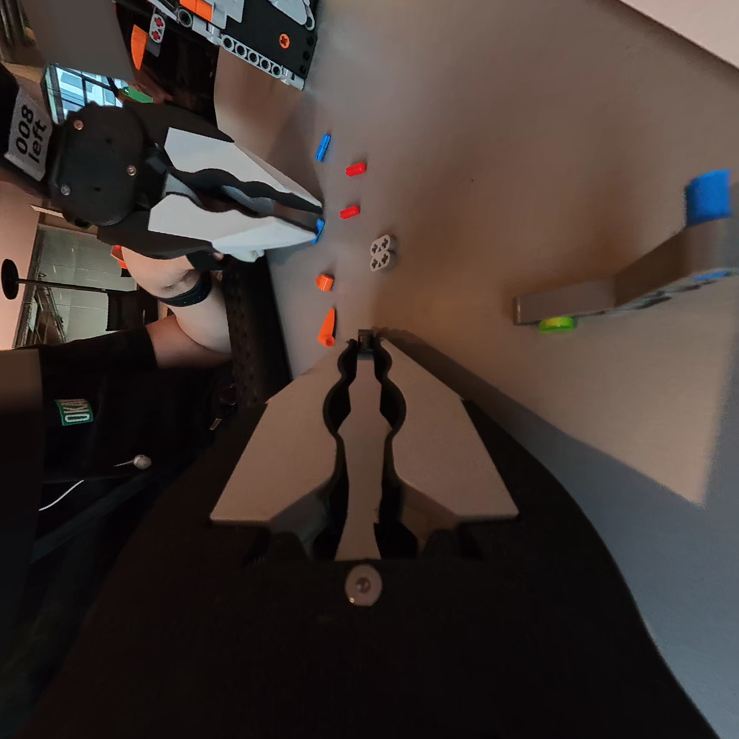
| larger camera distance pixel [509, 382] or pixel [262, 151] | pixel [262, 151] |
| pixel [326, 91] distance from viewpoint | 20.4 cm |
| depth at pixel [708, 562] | 6.5 cm |
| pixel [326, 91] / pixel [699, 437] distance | 26.1 cm |
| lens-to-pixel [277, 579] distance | 5.1 cm |
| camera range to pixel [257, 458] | 7.7 cm |
